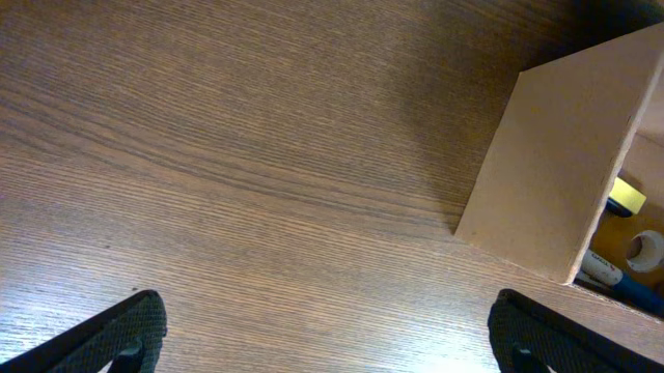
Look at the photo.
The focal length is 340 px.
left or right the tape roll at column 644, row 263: right
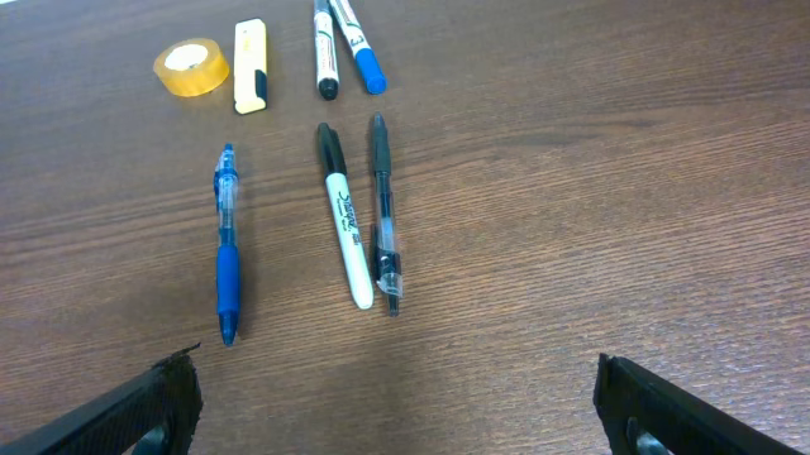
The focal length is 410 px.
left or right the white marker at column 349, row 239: left
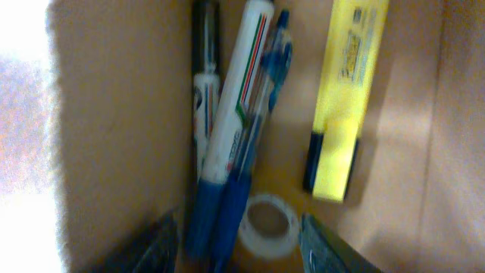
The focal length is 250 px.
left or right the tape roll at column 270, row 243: right
